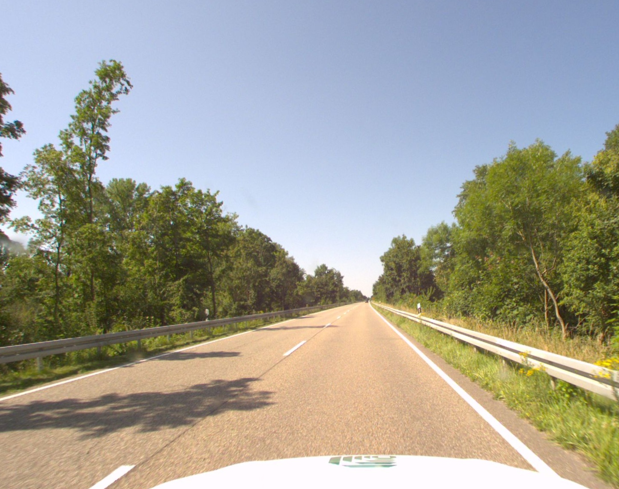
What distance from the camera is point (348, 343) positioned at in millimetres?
14578

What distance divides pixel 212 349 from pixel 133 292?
18051 mm

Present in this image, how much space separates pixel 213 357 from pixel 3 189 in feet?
26.4

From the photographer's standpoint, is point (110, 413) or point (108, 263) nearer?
point (110, 413)

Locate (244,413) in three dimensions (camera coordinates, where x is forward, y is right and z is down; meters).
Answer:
(5.58, -0.88, 2.30)

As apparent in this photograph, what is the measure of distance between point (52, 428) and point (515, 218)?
15982 millimetres

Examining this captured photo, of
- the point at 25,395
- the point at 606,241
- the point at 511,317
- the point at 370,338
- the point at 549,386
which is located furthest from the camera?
the point at 370,338

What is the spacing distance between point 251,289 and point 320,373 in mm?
36330

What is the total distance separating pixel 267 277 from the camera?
45.6m

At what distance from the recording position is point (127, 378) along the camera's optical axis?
29.0 ft

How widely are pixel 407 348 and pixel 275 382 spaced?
586 cm

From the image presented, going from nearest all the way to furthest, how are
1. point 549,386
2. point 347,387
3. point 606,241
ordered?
point 549,386 < point 347,387 < point 606,241

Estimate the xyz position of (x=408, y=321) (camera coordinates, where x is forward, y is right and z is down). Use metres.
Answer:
(21.98, 5.48, 4.16)

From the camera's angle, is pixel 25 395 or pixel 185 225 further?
pixel 185 225

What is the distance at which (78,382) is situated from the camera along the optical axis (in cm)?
875

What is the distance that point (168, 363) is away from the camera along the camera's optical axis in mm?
10987

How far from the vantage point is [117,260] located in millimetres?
24543

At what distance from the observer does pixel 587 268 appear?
35.2ft

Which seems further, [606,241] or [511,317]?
[511,317]

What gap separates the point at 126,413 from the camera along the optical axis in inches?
235

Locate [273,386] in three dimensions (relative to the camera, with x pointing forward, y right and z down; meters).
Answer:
(7.43, -0.64, 2.55)

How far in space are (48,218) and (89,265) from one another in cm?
352

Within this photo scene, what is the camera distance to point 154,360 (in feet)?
38.2
